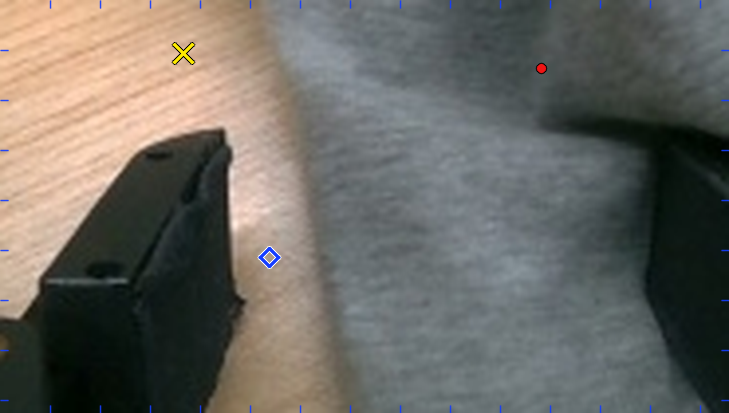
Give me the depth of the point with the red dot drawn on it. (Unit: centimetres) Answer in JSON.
{"value_cm": 9.4}

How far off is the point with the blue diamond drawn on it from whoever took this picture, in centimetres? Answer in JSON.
{"value_cm": 10.3}

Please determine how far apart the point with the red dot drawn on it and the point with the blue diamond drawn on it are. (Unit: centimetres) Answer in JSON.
{"value_cm": 3.8}

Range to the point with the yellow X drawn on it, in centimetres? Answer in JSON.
{"value_cm": 12.2}

